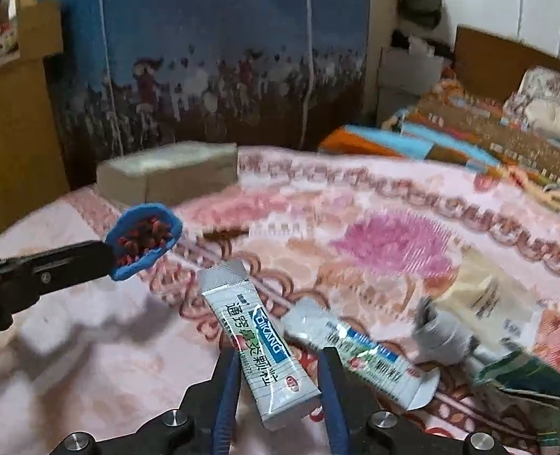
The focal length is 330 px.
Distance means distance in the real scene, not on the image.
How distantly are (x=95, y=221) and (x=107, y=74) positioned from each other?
0.579 m

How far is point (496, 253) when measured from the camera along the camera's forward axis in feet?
0.621

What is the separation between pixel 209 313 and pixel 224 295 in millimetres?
34

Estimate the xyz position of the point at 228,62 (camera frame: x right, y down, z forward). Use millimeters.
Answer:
(-141, -477, 855)

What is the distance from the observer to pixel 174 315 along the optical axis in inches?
6.31

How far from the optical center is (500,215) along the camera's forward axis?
8.70 inches

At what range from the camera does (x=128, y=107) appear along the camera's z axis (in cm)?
69.2

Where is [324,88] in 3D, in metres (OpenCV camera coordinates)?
(0.190, -0.600, 1.321)

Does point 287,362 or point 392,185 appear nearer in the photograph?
point 287,362

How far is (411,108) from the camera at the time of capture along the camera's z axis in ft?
3.479

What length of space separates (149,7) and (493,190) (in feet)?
2.540

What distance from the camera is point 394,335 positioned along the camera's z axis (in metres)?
0.145

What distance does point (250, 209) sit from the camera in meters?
0.257

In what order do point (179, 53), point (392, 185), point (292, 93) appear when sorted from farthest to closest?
point (292, 93), point (179, 53), point (392, 185)

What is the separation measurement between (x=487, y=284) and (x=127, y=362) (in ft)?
0.624

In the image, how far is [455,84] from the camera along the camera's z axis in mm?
1709

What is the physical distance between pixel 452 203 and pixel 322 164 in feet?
0.482

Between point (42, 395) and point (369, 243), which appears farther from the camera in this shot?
point (369, 243)

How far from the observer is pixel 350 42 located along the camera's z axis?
1.384m

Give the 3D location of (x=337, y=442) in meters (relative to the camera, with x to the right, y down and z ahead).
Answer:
(0.015, 0.055, 0.071)

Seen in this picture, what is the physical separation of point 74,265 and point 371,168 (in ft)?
0.863

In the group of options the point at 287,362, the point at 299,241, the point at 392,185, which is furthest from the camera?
the point at 392,185

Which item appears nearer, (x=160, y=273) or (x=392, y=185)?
(x=160, y=273)
